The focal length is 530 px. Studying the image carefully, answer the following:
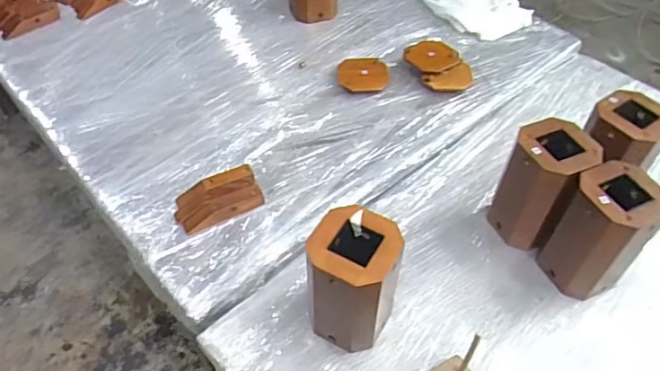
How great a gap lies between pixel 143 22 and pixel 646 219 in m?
1.08

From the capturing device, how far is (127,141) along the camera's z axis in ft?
3.13

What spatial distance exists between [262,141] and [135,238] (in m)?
0.28

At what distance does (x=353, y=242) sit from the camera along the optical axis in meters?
0.62

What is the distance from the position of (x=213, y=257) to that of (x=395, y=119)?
43.2 cm

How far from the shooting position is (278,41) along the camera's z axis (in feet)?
3.78

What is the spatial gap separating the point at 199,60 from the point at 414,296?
67.1 centimetres

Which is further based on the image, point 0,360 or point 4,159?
point 4,159

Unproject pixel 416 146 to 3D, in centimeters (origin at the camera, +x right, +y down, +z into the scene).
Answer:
(15.4, -6.9, 94.9)

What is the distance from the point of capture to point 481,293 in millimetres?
764

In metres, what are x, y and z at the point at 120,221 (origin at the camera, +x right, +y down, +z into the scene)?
(-0.322, 0.055, 0.819)

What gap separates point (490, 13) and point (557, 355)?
32.07 inches

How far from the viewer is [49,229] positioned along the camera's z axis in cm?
183.1

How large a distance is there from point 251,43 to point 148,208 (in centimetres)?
47.4

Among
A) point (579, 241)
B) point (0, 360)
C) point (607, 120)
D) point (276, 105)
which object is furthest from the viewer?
point (0, 360)

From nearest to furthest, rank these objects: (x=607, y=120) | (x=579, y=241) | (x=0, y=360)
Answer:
1. (x=579, y=241)
2. (x=607, y=120)
3. (x=0, y=360)

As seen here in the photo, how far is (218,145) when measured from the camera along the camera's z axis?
36.82 inches

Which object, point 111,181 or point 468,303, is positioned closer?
point 468,303

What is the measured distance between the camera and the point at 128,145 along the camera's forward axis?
94.8cm

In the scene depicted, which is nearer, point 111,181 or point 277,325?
point 277,325

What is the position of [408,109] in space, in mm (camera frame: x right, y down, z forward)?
(149, -145, 1014)

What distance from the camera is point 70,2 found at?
1254 millimetres

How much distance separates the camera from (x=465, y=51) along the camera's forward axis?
1144 millimetres
